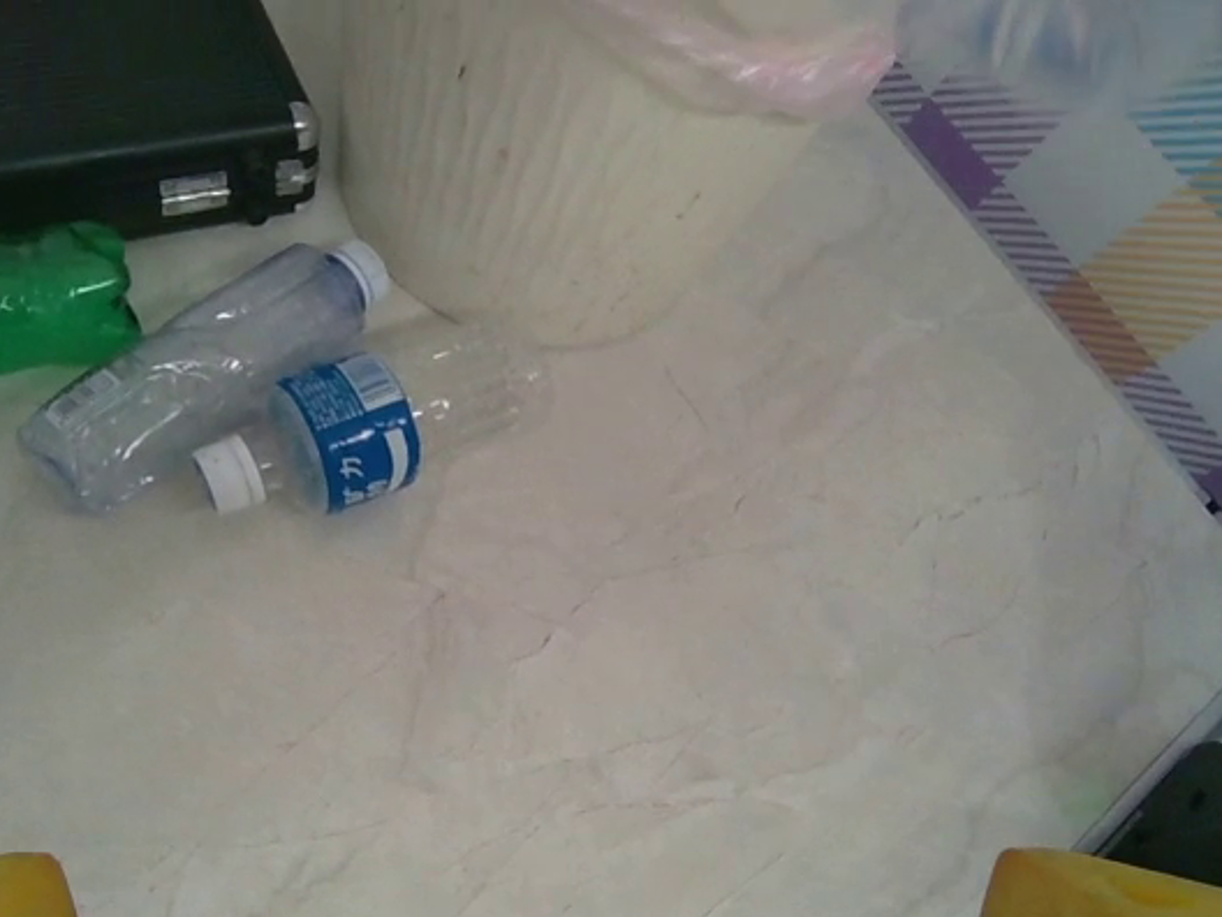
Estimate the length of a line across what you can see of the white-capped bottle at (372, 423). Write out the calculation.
Actual span ≈ 6.1 cm
Edge pixels: (344, 360), (402, 489)
Apparent span = sqrt((402 - 344)^2 + (489 - 360)^2) = 141 px
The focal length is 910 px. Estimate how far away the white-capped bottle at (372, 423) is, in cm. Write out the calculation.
Depth = focal length * actual span / apparent span = 910 * 6.1 / 141 = 39.4 cm
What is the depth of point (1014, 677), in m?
0.499
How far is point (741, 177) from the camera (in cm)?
38.0
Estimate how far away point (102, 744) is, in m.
0.366
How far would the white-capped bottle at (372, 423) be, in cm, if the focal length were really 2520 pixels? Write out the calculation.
Depth = focal length * actual span / apparent span = 2520 * 6.1 / 141 = 109.0 cm
